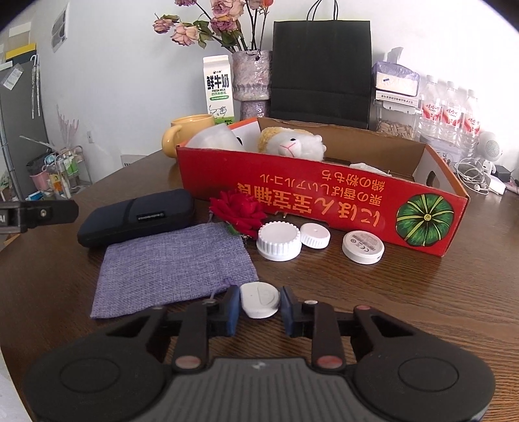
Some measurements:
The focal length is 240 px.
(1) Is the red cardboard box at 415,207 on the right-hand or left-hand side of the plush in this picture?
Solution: Right.
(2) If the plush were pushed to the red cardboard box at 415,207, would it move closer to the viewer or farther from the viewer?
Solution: Closer.
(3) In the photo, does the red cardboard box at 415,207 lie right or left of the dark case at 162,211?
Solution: Right.
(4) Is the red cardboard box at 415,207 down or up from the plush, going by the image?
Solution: Down.
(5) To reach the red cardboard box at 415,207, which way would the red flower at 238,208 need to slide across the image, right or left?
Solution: Right.
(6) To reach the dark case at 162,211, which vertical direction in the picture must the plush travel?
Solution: Down.
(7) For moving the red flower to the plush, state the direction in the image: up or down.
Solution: Up.
